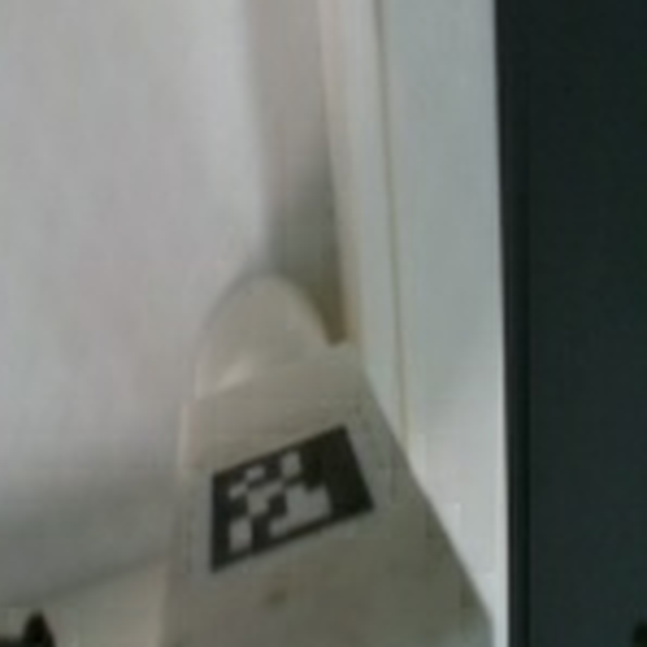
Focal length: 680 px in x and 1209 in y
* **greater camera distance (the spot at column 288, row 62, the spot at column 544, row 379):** the spot at column 544, row 379
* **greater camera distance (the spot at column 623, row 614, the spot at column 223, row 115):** the spot at column 623, row 614
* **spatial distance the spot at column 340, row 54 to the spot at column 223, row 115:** 32 millimeters
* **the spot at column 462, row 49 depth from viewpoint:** 128 millimeters
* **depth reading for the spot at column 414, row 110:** 129 millimeters
